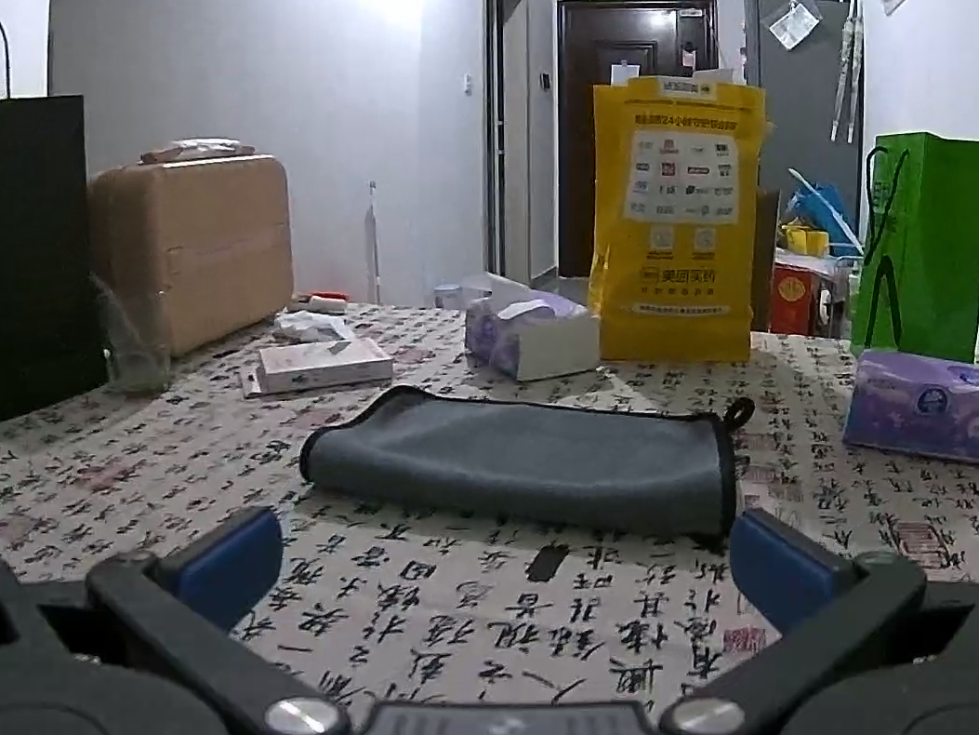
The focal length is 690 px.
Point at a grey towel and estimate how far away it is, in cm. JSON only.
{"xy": [658, 475], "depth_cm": 44.4}
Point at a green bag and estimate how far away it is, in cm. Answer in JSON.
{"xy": [927, 185], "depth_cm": 58.8}
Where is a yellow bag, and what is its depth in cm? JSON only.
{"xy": [674, 143], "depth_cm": 66.7}
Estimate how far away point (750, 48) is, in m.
2.96
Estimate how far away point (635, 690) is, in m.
0.28
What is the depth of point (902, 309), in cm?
63.9
